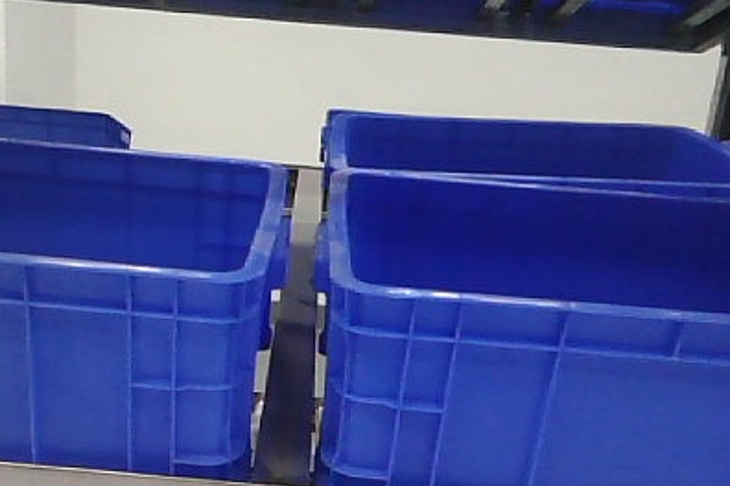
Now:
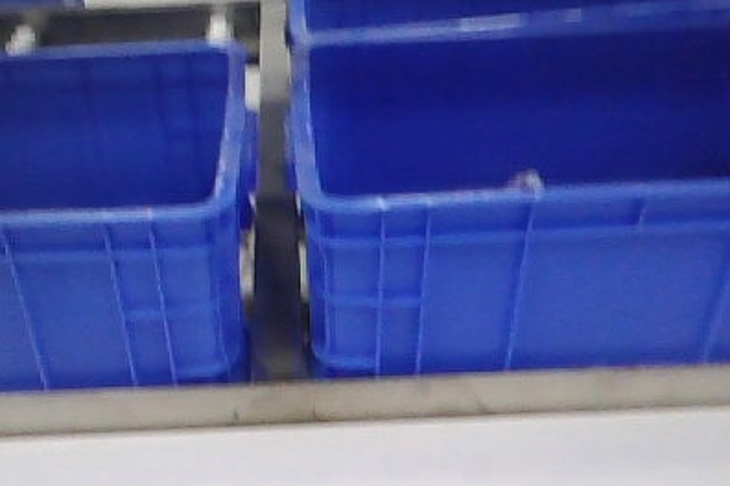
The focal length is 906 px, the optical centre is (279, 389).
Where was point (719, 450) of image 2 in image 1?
out of view
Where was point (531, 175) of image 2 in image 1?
hidden
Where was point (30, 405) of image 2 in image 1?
[12, 474]
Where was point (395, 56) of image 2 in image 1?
[432, 200]
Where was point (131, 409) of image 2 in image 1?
out of view
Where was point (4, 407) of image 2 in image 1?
out of view
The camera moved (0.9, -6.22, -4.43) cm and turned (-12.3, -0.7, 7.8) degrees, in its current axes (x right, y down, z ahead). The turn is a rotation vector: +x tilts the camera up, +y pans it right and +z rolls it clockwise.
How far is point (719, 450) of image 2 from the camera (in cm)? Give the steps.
Same point in image 1: out of view, so can't triangulate
Depth by eye ≈ 60.6 cm
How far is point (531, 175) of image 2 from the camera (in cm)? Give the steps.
Same point in image 1: hidden, so can't triangulate
Depth by eye ≈ 84.9 cm
